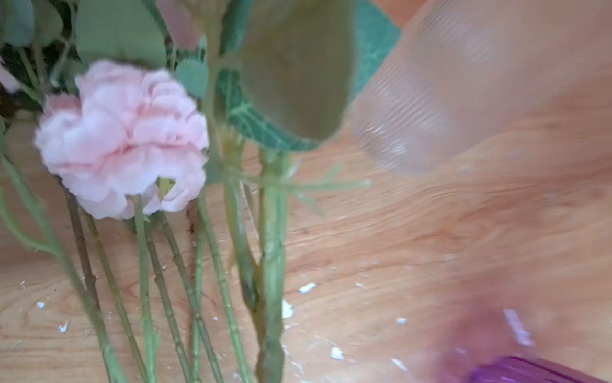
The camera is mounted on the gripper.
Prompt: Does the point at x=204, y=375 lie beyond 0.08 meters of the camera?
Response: yes

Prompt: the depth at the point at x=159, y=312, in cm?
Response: Roughly 19.9 centimeters from the viewpoint.

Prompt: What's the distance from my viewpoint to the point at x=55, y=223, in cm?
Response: Somewhere near 19.3 centimeters.

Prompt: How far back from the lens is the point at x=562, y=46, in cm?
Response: About 15.8 centimeters.

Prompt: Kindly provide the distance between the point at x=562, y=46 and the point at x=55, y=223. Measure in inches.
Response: I'd say 10.4 inches.

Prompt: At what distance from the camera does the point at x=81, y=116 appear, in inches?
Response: I'd estimate 5.6 inches.

